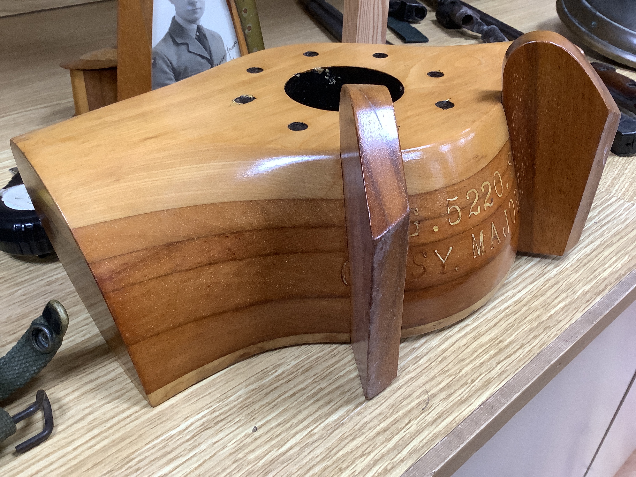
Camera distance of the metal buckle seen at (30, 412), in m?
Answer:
0.440 m
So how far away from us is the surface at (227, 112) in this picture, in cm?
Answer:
47.7 cm
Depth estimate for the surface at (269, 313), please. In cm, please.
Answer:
47.3 cm
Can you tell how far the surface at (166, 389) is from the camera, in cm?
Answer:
45.6 cm
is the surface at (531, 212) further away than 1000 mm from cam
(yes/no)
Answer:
no
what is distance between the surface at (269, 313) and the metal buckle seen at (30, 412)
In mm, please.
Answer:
147 mm
